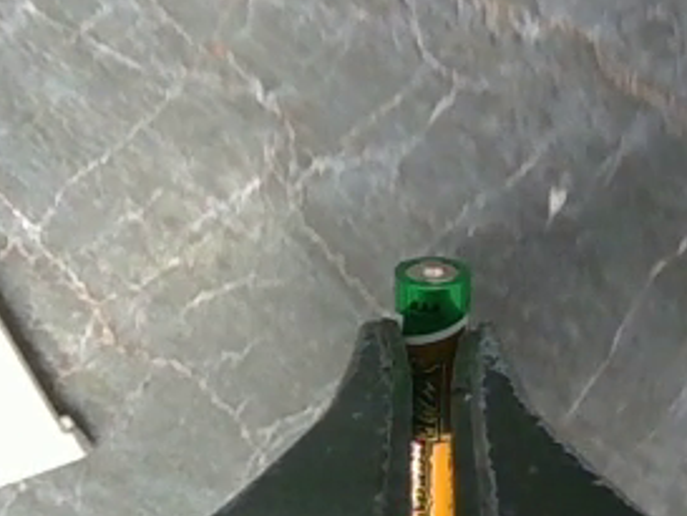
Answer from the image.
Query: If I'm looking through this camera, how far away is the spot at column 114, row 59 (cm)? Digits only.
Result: 15.2
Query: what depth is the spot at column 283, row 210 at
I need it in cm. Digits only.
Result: 15.9
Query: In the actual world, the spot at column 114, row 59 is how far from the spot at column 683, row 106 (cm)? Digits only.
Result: 7.9
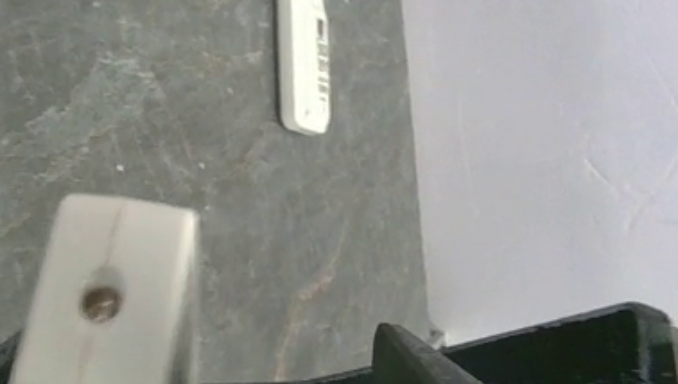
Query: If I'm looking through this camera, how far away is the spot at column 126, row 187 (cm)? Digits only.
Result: 36.2
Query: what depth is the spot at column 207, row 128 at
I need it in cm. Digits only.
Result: 43.2
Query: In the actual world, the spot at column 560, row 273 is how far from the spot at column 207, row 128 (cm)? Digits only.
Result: 47.7
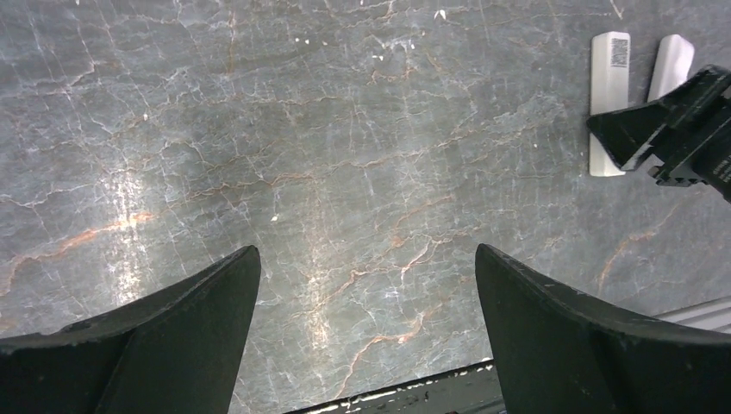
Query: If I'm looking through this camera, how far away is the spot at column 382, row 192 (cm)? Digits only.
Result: 31.2
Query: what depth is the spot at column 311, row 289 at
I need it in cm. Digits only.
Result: 29.6
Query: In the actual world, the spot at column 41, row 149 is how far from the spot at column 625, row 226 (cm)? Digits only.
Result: 56.4
